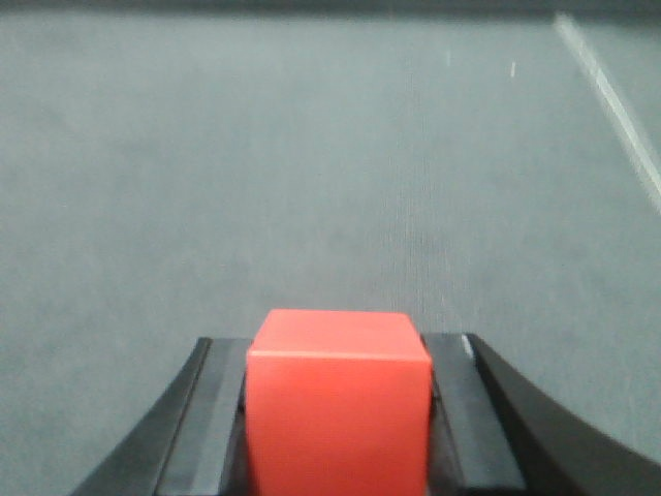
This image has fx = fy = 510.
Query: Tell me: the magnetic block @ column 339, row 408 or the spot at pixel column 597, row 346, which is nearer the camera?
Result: the magnetic block @ column 339, row 408
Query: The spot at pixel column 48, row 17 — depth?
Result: approximately 0.940 m
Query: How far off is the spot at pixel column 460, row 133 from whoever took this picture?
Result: approximately 0.609 m
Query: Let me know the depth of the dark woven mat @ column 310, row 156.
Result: approximately 0.580 m
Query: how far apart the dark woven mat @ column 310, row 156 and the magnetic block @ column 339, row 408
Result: approximately 0.502 m
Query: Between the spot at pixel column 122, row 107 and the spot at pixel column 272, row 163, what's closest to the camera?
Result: the spot at pixel column 272, row 163
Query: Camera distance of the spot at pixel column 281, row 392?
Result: approximately 0.092 m
